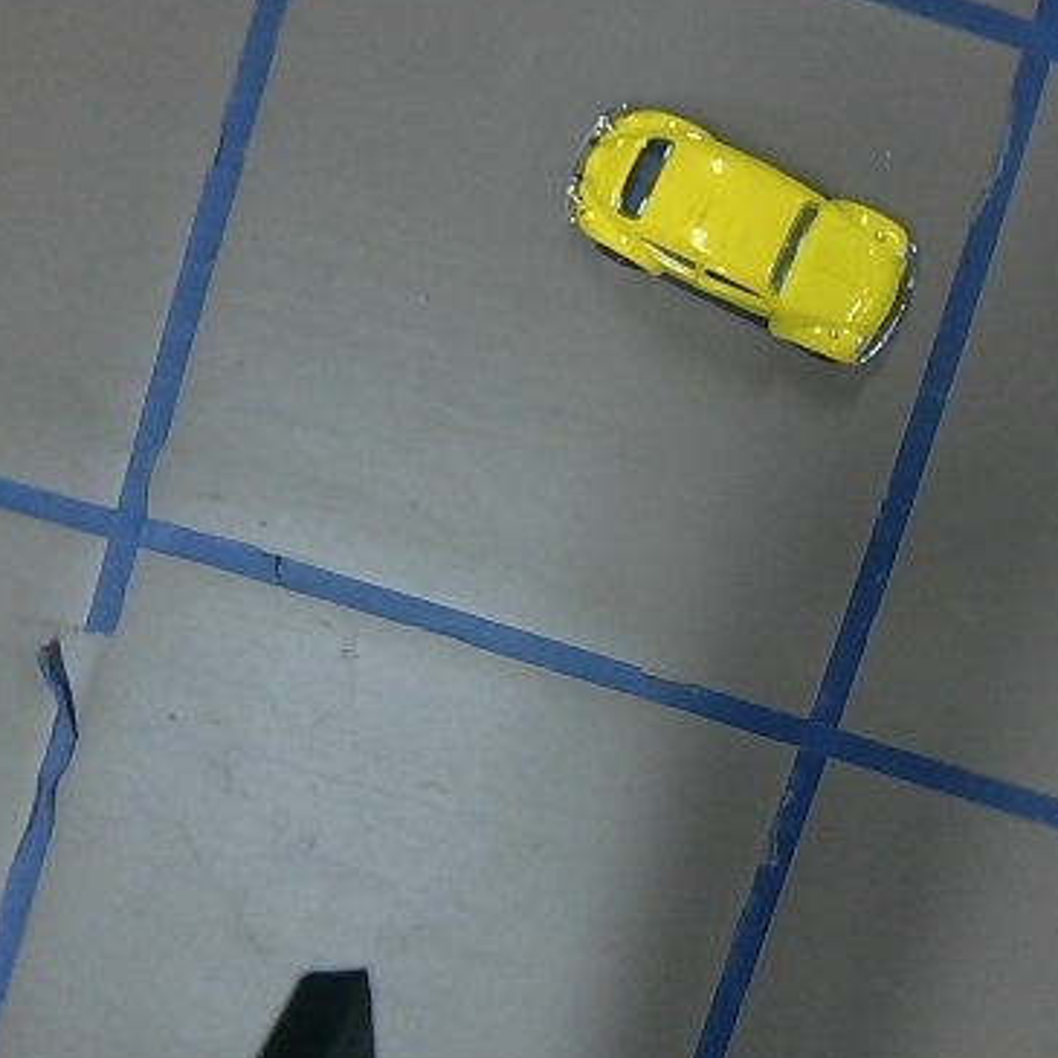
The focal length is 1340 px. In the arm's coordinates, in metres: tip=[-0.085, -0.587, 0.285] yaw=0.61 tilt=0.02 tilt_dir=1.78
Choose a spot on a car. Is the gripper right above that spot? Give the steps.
Car: at (682, 207)
Spot straight below the gripper: (699, 622)
Gap right in the image: about -0.004 m
Gap up in the image: about 0.134 m
Image right, in the arm's axes = (cos(yaw), sin(yaw)) = (cos(0.61), sin(0.61)) = (0.820, 0.573)
Image up, in the arm's axes = (-sin(yaw), cos(yaw)) = (-0.573, 0.820)
Move = gap right * image right + gap up * image up = -0.004 * (0.820, 0.573) + 0.134 * (-0.573, 0.820) = (-0.080, 0.108) m
Goal = tip + move = (-0.085, -0.587) + (-0.080, 0.108) = (-0.165, -0.479) m
Distance to move = sqrt((-0.080)^2 + 0.108^2) = 0.134 m
Lined up (within 0.02 m)? 0.134 >= 0.02, so no
